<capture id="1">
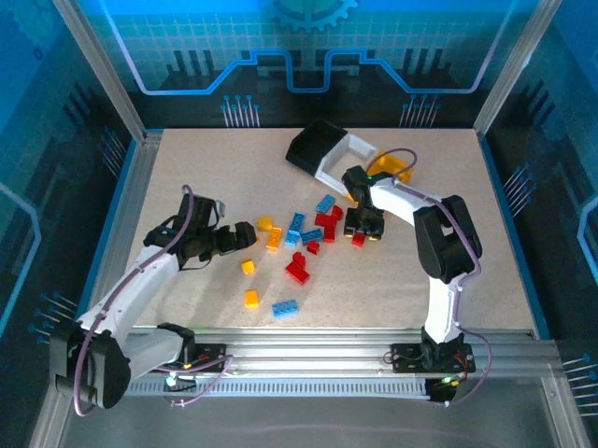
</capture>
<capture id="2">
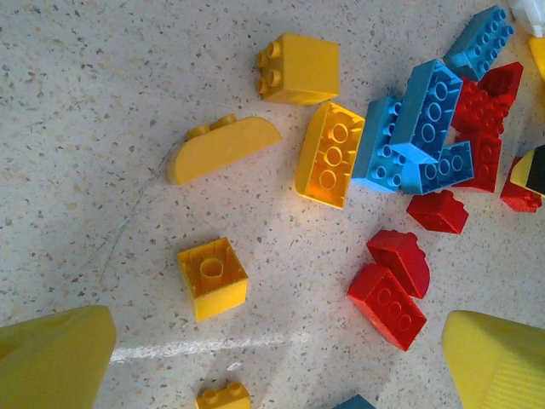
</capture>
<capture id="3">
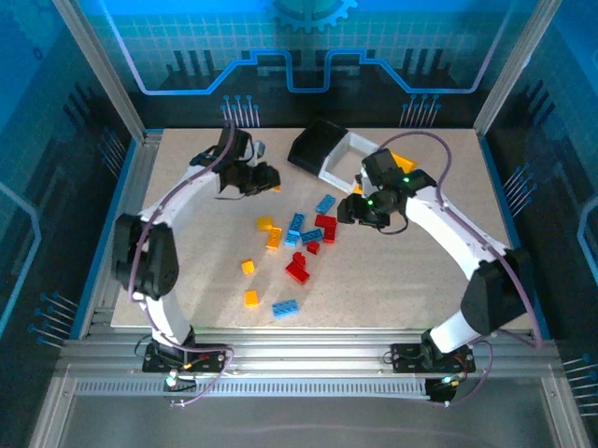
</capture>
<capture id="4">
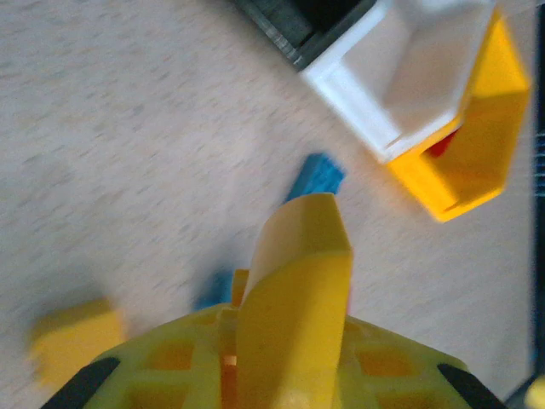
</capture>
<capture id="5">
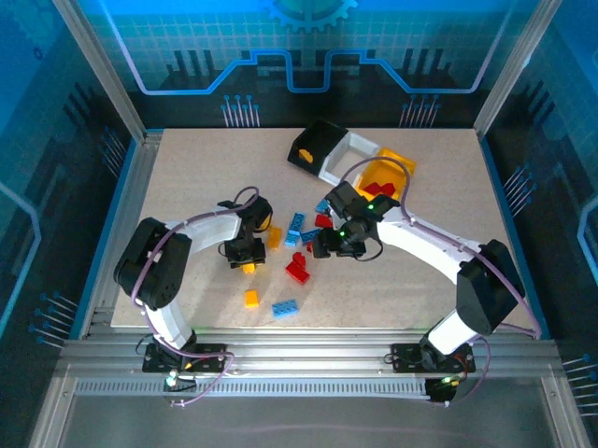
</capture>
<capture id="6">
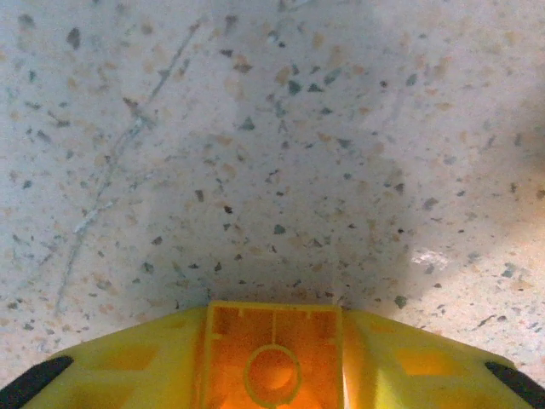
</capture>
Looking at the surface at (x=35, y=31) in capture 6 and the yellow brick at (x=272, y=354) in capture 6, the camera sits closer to the surface at (x=35, y=31) in capture 6.
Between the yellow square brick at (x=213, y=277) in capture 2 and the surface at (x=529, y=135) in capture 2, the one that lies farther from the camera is the surface at (x=529, y=135) in capture 2.
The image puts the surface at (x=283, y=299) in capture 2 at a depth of 23 centimetres.
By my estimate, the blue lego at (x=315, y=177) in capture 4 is 27 centimetres from the camera.
